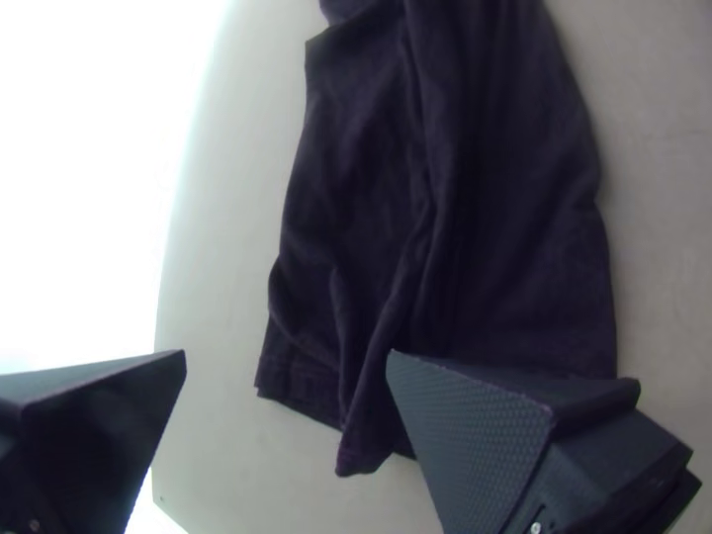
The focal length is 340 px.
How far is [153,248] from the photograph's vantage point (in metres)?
0.384

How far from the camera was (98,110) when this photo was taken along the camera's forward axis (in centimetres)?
36.3

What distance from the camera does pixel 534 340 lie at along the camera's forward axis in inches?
6.97

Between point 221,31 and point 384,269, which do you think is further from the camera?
point 221,31

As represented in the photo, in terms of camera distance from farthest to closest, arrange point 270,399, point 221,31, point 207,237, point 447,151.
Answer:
point 221,31 → point 207,237 → point 270,399 → point 447,151

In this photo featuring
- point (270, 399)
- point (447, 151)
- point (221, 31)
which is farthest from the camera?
point (221, 31)

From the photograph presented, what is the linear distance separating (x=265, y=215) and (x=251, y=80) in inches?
7.07

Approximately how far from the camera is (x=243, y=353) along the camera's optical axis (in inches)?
10.99

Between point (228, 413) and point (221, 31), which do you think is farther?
point (221, 31)

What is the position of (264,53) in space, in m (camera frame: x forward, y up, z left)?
(0.338, 0.254, 0.095)

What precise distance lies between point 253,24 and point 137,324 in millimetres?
442

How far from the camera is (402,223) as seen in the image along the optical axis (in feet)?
0.738

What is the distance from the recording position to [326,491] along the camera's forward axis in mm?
220

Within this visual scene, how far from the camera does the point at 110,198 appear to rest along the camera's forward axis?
39.7 cm

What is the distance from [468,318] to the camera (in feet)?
0.643

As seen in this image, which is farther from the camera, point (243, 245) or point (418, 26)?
point (243, 245)

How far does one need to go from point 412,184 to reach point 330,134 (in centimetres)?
8.1

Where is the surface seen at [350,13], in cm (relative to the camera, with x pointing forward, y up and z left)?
(26.2, 24.1, -0.9)

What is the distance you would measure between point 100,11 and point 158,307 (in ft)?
1.688

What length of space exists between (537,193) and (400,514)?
0.739 feet

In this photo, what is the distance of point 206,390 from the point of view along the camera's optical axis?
11.66 inches

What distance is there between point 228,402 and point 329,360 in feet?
0.429

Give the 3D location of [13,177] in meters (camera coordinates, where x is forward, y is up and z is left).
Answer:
(0.264, 0.127, 0.438)
